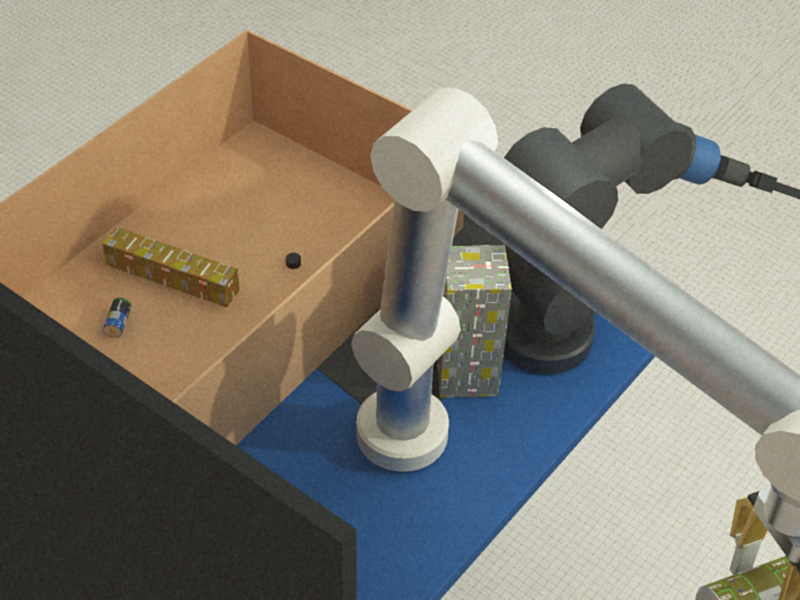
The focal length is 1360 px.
Give the depth of the box at pixel (171, 266) relative to the camera. Reply in plain English.
The distance from the camera to the box at pixel (171, 266) is 1.84 m.

Point (199, 475) or point (243, 155): which one is nearer the camera? Reply in plain English.
From the camera's viewpoint, the closer of point (199, 475) and point (243, 155) is point (199, 475).

Which is farther from the spot the photo was taken from, point (336, 182) or point (670, 50)? Reply in plain English.
Of point (336, 182) and point (670, 50), the one sitting further away is point (670, 50).

Estimate depth: the battery at pixel (117, 317). Reply in plain English.
Seen from the camera, the battery at pixel (117, 317) lies at a depth of 1.80 m.

Of point (302, 286) and point (327, 131), which one is farther from the camera? Reply in plain English.
Looking at point (327, 131) and point (302, 286), the one further back is point (327, 131).

